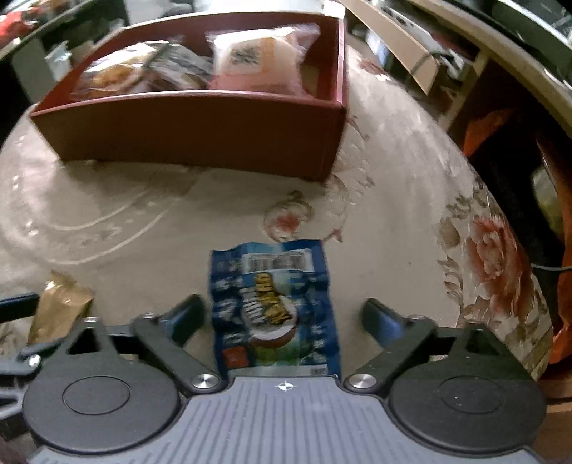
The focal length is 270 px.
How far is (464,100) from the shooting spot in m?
0.264

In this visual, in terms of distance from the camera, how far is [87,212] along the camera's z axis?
0.551 ft

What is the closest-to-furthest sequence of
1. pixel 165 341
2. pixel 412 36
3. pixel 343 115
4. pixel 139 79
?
pixel 165 341 → pixel 343 115 → pixel 139 79 → pixel 412 36

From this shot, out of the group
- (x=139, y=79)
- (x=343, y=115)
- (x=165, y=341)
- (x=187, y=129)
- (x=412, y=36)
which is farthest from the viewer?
(x=412, y=36)

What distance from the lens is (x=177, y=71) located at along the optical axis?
0.614 feet

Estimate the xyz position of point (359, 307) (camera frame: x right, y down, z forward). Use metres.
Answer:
(0.043, 0.039, 0.148)

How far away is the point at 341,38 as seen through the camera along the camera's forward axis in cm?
16.4

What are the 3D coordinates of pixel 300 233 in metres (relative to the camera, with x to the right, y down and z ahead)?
(0.009, -0.004, 0.166)

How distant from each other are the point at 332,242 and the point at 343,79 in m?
0.102

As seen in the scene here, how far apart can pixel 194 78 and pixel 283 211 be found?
15.3 centimetres

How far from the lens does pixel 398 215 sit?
0.174m

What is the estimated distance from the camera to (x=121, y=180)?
0.595 feet

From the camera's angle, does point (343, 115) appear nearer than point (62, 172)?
Yes

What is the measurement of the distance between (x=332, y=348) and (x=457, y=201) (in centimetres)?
15.5

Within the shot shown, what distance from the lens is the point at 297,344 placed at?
12.1 centimetres

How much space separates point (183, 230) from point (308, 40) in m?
0.164

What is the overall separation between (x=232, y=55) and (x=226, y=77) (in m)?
0.019

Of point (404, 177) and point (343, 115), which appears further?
point (404, 177)

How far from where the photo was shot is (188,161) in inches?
7.18

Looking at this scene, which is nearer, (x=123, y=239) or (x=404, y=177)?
(x=123, y=239)

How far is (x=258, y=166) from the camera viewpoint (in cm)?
17.8

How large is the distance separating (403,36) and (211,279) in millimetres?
435

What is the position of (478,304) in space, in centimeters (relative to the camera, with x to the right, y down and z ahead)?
(13.5, 4.5, 14.8)
